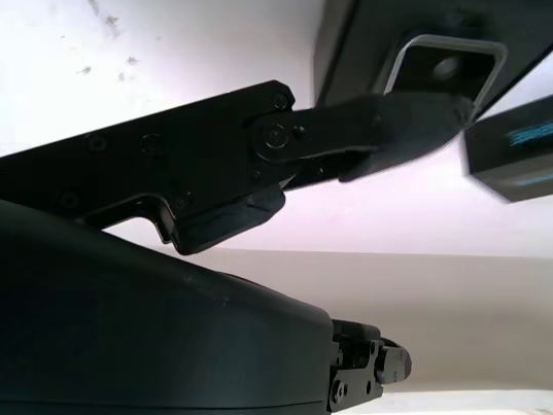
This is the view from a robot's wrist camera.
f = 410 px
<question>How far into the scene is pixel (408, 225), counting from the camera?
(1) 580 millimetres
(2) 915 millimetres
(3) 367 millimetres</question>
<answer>1</answer>
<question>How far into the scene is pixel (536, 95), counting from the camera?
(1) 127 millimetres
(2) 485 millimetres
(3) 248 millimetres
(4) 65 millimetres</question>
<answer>3</answer>
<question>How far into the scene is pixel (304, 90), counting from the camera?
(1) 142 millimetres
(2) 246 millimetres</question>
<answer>2</answer>
